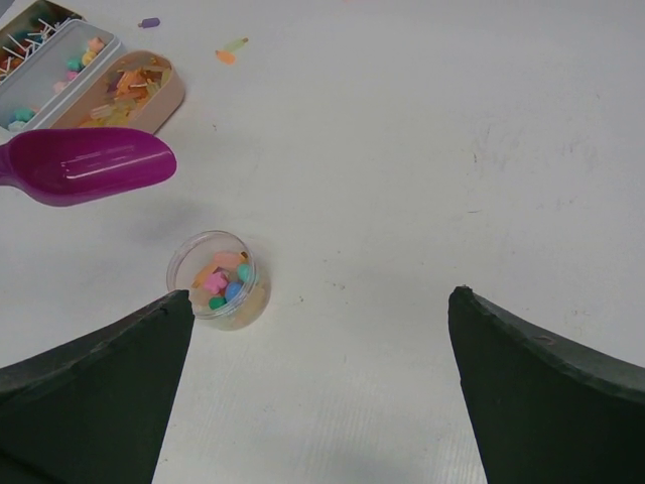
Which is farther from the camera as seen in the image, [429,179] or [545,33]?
[545,33]

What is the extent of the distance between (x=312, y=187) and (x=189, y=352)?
218mm

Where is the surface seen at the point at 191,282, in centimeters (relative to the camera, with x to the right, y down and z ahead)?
(-12.8, 4.0, 42.7)

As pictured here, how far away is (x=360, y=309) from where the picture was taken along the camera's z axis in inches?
16.47

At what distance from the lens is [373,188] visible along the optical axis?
47.8 cm

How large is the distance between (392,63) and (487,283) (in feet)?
1.032

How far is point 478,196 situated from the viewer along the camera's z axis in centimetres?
45.4

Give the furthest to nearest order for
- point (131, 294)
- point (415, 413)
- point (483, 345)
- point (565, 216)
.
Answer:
point (131, 294) > point (565, 216) > point (415, 413) > point (483, 345)

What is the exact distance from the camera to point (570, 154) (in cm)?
45.8

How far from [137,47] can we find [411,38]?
1.329 feet

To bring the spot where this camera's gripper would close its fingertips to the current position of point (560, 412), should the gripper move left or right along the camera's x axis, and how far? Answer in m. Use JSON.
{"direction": "right", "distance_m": 0.045}

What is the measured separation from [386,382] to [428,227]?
161 mm

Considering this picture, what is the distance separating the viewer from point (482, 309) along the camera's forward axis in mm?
118

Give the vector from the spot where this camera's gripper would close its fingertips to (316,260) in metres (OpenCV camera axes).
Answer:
(-0.004, 0.000, 0.300)

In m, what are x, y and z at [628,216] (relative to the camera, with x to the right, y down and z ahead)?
(0.296, -0.025, 0.418)

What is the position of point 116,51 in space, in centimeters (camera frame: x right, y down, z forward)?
(-27.4, -25.2, 57.5)

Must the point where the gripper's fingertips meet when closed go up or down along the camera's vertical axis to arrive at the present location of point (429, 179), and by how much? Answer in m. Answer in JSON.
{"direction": "up", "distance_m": 0.086}

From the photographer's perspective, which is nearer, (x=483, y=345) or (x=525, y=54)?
(x=483, y=345)

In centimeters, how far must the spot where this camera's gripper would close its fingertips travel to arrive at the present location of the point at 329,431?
26.7

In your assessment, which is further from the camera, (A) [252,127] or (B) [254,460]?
(A) [252,127]

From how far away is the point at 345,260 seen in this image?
444 mm

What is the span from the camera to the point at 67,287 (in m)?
0.481

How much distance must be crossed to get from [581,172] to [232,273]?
0.371m

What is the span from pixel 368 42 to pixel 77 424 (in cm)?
59.5

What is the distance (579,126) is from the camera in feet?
1.550

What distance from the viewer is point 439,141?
1.615ft

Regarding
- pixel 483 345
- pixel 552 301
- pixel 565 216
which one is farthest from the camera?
pixel 565 216
